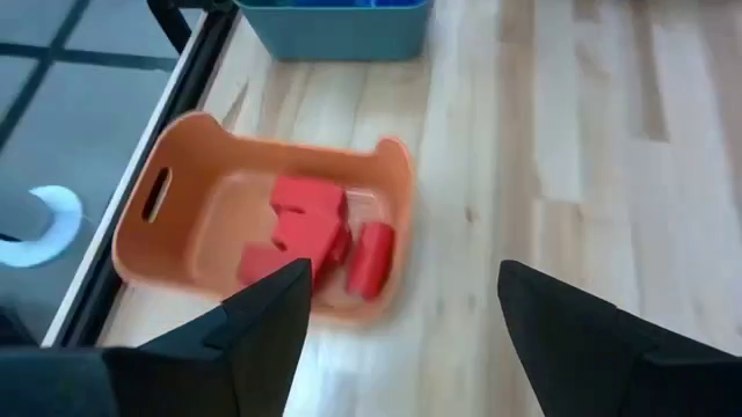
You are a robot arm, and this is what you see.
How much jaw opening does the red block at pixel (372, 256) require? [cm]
I'd estimate 3.0 cm.

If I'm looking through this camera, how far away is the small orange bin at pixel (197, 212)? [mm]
It's roughly 344 mm from the lens.

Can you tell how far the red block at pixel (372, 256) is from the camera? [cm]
I'd estimate 29.9 cm.

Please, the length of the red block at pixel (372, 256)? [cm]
About 6.1 cm.

